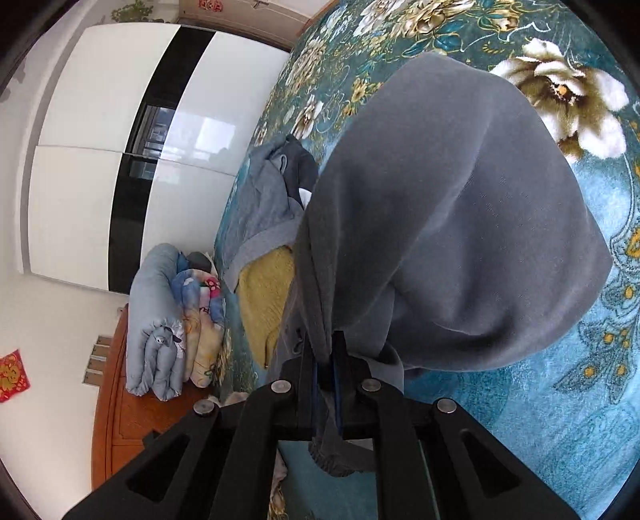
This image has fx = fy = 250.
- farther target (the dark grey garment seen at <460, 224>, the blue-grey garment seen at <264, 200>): the blue-grey garment
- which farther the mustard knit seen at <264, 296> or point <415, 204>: the mustard knit seen at <264, 296>
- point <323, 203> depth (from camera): 0.108 m
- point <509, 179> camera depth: 0.094 m
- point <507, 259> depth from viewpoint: 0.104 m
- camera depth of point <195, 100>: 0.992 m
